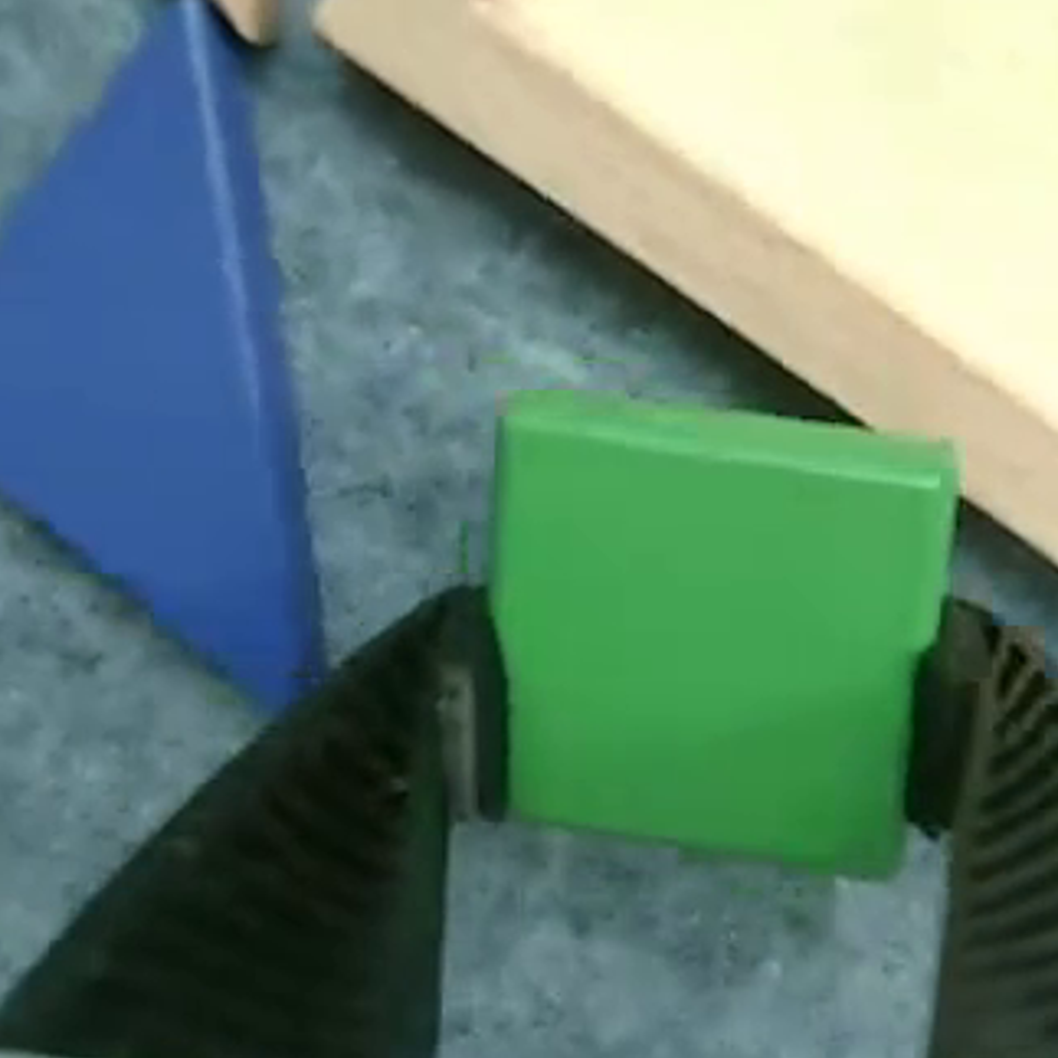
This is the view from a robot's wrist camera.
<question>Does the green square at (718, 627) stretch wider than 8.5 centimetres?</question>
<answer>Nope.</answer>
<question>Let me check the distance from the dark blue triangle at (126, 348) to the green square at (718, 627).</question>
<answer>5.6 centimetres.</answer>
